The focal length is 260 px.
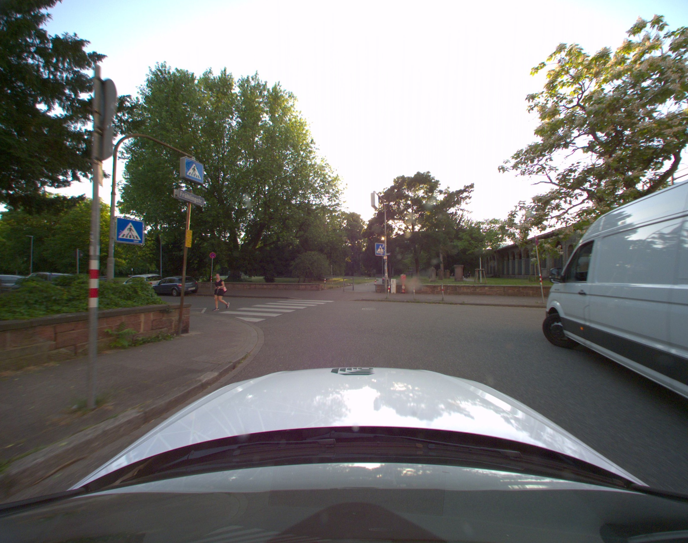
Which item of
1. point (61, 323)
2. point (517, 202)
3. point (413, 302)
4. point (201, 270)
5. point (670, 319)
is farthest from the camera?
point (201, 270)

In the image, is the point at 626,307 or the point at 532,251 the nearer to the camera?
the point at 626,307

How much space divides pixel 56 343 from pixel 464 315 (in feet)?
31.8

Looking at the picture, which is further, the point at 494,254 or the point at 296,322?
the point at 494,254

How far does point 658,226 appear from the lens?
2.90 metres

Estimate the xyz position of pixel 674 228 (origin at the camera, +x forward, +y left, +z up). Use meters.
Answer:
(2.69, -3.39, 0.43)

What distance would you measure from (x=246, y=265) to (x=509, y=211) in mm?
19830

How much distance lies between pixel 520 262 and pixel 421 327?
4483cm

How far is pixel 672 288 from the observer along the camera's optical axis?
8.51 ft

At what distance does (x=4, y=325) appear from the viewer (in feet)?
11.9

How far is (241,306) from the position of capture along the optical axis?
39.0ft

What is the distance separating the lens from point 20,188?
279 inches

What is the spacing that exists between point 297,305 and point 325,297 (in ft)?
13.4

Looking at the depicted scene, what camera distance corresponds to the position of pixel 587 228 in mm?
4440

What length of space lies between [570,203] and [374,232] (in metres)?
21.8

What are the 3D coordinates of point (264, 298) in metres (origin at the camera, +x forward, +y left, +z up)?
(15.69, 5.14, -1.73)

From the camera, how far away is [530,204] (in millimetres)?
14007

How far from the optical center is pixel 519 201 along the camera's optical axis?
14.7 metres

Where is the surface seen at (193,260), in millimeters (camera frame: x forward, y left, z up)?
(29519, 17771, 1097)

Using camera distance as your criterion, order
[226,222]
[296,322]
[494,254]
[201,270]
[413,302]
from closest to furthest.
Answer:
[296,322]
[413,302]
[226,222]
[201,270]
[494,254]

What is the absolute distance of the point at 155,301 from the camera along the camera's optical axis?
594cm

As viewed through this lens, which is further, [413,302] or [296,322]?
[413,302]

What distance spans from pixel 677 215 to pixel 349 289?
17.3 metres
